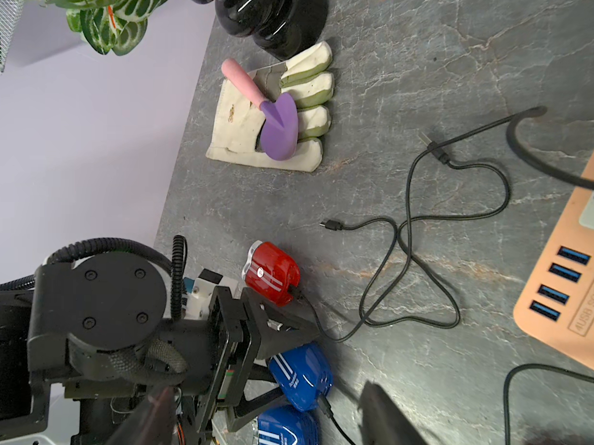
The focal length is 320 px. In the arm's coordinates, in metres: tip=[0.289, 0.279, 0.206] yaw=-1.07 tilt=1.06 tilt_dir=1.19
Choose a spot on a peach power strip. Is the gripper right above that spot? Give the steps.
Peach power strip: pixel (579, 321)
Going straight down, the gripper lands at: (482, 359)
Error right in the image ~ 0.056 m
Error up in the image ~ 0.023 m
Image right, in the arm's axes = (cos(yaw), sin(yaw)) = (cos(-1.07), sin(-1.07)) = (0.480, -0.877)
Image up, in the arm's axes = (-sin(yaw), cos(yaw)) = (0.877, 0.480)
Move = error right * image right + error up * image up = 0.056 * (0.480, -0.877) + 0.023 * (0.877, 0.480) = (0.047, -0.038) m
Goal = tip + move = (0.289, 0.279) + (0.047, -0.038) = (0.336, 0.241) m
Length of the move = sqrt(0.047**2 + (-0.038)**2) = 0.060 m
Lined up (within 0.02 m)? 0.060 >= 0.02, so no
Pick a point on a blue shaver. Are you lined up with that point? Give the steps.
Blue shaver: pixel (302, 375)
Going straight down, the gripper lands at: (482, 359)
Error right in the image ~ -0.131 m
Error up in the image ~ -0.022 m
Image right, in the arm's axes = (cos(yaw), sin(yaw)) = (cos(-1.07), sin(-1.07)) = (0.480, -0.877)
Image up, in the arm's axes = (-sin(yaw), cos(yaw)) = (0.877, 0.480)
Move = error right * image right + error up * image up = -0.131 * (0.480, -0.877) + (-0.022) * (0.877, 0.480) = (-0.082, 0.104) m
Goal = tip + move = (0.289, 0.279) + (-0.082, 0.104) = (0.207, 0.383) m
Length of the move = sqrt((-0.082)**2 + 0.104**2) = 0.132 m
Lined up (within 0.02 m)? 0.132 >= 0.02, so no
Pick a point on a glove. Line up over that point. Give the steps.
Glove: pixel (239, 140)
Going straight down, the gripper lands at: (482, 359)
Error right in the image ~ -0.264 m
Error up in the image ~ 0.257 m
Image right, in the arm's axes = (cos(yaw), sin(yaw)) = (cos(-1.07), sin(-1.07)) = (0.480, -0.877)
Image up, in the arm's axes = (-sin(yaw), cos(yaw)) = (0.877, 0.480)
Move = error right * image right + error up * image up = -0.264 * (0.480, -0.877) + 0.257 * (0.877, 0.480) = (0.099, 0.355) m
Goal = tip + move = (0.289, 0.279) + (0.099, 0.355) = (0.388, 0.634) m
Length of the move = sqrt(0.099**2 + 0.355**2) = 0.369 m
Lined up before the move (within 0.02 m)? 0.369 >= 0.02, so no
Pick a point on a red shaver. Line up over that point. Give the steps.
Red shaver: pixel (270, 273)
Going straight down, the gripper lands at: (482, 359)
Error right in the image ~ -0.178 m
Error up in the image ~ 0.067 m
Image right, in the arm's axes = (cos(yaw), sin(yaw)) = (cos(-1.07), sin(-1.07)) = (0.480, -0.877)
Image up, in the arm's axes = (-sin(yaw), cos(yaw)) = (0.877, 0.480)
Move = error right * image right + error up * image up = -0.178 * (0.480, -0.877) + 0.067 * (0.877, 0.480) = (-0.027, 0.188) m
Goal = tip + move = (0.289, 0.279) + (-0.027, 0.188) = (0.262, 0.467) m
Length of the move = sqrt((-0.027)**2 + 0.188**2) = 0.190 m
Lined up before the move (within 0.02 m)? 0.190 >= 0.02, so no
